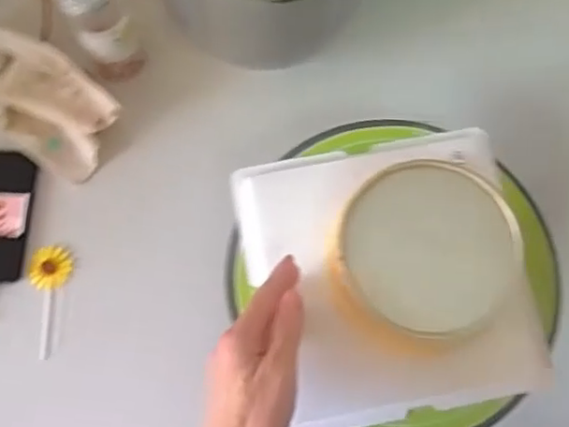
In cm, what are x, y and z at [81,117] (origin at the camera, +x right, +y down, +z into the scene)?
(-22.1, -10.5, 69.5)

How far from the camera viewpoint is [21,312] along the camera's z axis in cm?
67.6

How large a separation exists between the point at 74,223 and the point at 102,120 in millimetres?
118

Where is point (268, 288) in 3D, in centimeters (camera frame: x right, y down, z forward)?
(-1.2, 5.6, 46.5)

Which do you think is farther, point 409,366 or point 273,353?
point 409,366

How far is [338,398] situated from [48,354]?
1.062ft

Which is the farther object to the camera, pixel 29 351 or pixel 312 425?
pixel 29 351

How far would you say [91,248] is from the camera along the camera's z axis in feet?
2.29

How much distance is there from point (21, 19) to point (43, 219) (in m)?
0.28

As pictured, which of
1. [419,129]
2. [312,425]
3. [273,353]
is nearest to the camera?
[273,353]

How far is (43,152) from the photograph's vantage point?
2.338 feet

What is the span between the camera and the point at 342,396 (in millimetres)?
522

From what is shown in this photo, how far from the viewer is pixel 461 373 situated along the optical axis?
511 mm

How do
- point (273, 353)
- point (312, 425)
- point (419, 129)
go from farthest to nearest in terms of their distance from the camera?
point (419, 129) → point (312, 425) → point (273, 353)

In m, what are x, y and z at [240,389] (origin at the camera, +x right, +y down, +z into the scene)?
(-0.028, 0.112, 0.404)

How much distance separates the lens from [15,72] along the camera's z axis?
2.324 ft

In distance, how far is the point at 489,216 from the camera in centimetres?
46.2

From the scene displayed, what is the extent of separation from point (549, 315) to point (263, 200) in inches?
10.58

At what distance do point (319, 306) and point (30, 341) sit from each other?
33.0 centimetres

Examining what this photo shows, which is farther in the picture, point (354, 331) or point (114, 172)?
point (114, 172)

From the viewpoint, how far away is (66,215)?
703 millimetres

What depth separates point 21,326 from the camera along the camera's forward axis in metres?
0.67

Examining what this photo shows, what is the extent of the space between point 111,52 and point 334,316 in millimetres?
385
